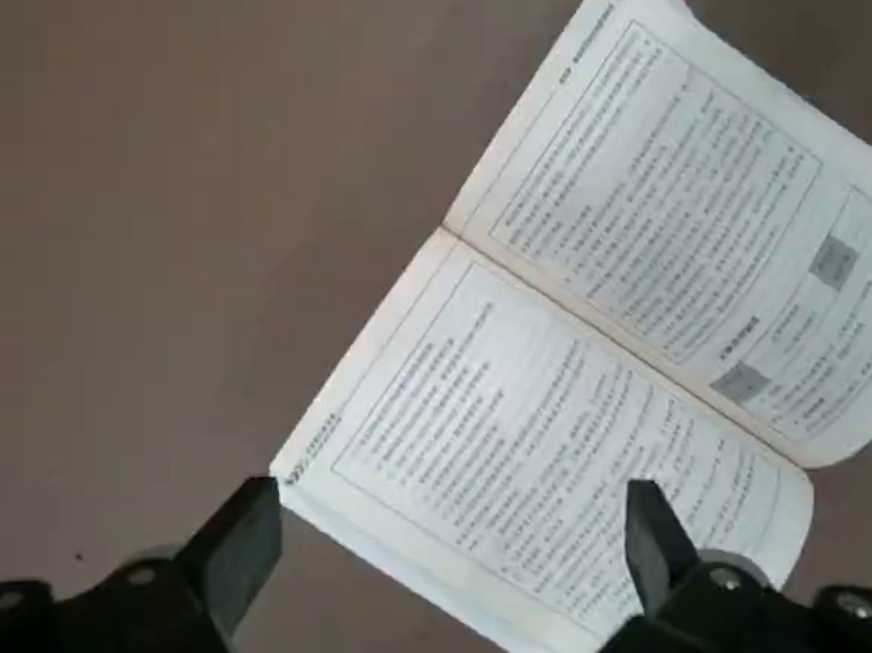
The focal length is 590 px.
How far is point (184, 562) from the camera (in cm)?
10.6
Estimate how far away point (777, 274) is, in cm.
28.8
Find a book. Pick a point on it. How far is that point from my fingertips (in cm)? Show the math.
Where the fingertips would meet: at (456, 488), depth ≈ 15.6 cm
Book: at (678, 285), depth ≈ 28.8 cm
Ahead = object depth − fingertip depth = 28.8 − 15.6 = 13.2 cm
Right of the fingertips ≈ 10.2 cm
Down from the fingertips ≈ -5.7 cm
Straight-line distance = √(ahead² + right² + down²) = √(13.2² + 10.2² + (-5.7)²) = 17.6 cm
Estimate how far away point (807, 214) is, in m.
0.291
